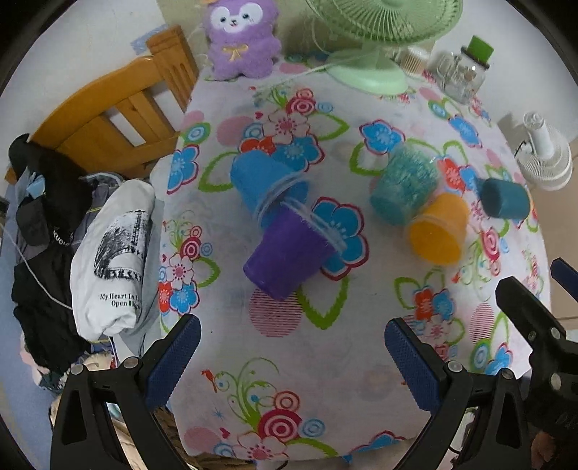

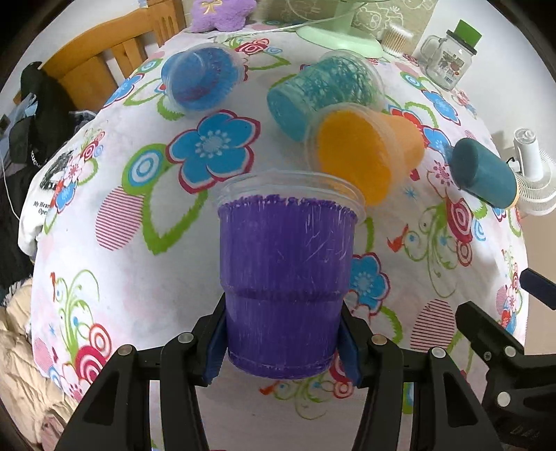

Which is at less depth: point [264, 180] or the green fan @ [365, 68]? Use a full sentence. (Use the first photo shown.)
Out of point [264, 180] and the green fan @ [365, 68], closest to the camera is point [264, 180].
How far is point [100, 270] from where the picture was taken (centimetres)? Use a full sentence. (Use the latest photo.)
The photo places point [100, 270] at a depth of 13.1 cm.
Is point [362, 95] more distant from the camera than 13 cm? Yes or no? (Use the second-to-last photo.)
yes
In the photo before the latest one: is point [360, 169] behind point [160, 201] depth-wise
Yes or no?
no
